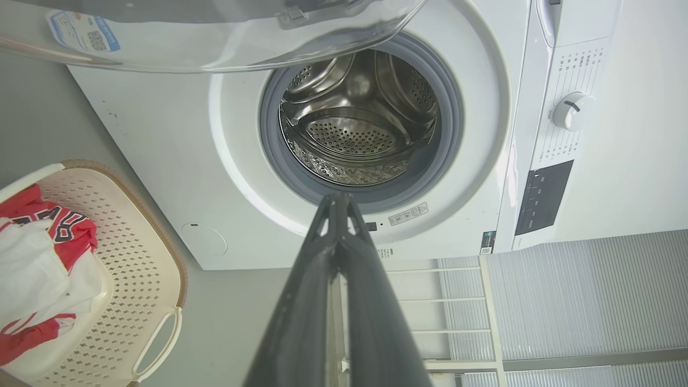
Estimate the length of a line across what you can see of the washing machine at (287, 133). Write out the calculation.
Real span ≈ 83.3 cm
Endpoints: (116, 142), (590, 119)
Span in the image = √((590 − 116)² + (142 − 119)²) = 475 px
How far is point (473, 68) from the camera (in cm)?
38.6
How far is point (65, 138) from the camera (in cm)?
43.6
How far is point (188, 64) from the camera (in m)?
0.404
